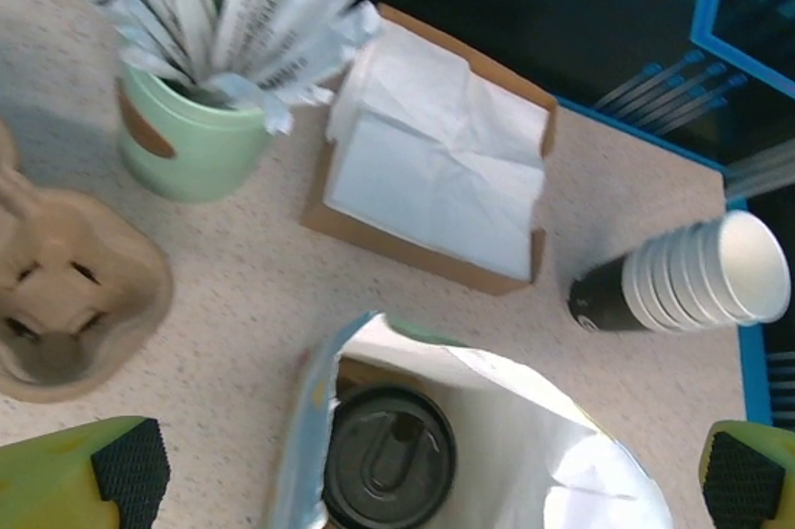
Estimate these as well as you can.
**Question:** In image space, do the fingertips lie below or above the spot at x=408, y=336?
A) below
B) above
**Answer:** A

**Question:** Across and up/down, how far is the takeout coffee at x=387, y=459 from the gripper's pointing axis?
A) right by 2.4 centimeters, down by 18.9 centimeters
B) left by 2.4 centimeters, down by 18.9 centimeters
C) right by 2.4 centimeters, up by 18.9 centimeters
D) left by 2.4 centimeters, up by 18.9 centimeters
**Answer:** B

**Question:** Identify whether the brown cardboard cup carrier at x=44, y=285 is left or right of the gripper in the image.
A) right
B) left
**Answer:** B

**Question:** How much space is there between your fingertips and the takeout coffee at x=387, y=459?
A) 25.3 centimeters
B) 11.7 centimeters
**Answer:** A

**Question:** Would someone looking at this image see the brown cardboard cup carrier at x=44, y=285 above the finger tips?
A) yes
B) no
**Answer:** A

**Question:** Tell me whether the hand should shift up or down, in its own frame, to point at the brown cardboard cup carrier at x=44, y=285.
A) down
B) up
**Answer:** A

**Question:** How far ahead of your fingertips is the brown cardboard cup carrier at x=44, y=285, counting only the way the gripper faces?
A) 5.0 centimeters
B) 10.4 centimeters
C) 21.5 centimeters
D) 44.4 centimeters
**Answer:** C

